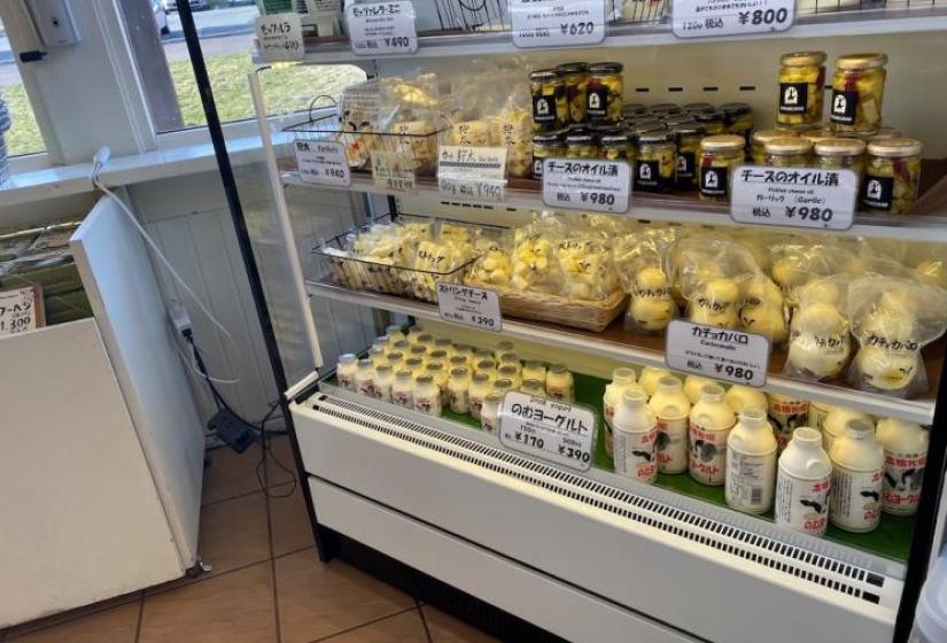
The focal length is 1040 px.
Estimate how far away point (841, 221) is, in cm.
130.8
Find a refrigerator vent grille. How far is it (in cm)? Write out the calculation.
Position in the image: (616, 501)
Endpoints: (318, 400), (883, 583)
Apparent size = √((883 − 318)² + (583 − 400)²) = 594 px
Physical size ≈ 94.4 cm
Distance from the camera = focal length × physical size / apparent size = 1040 × 94.4 / 594 = 165.3 cm
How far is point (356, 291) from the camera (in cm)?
191.4
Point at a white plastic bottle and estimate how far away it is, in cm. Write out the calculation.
Position in the image: (856, 479)
Endpoints: (854, 531), (859, 419)
Apparent size = √((859 − 854)² + (531 − 419)²) = 112 px
Physical size ≈ 15.9 cm
Distance from the camera = focal length × physical size / apparent size = 1040 × 15.9 / 112 = 147.6 cm
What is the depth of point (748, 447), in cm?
152.6
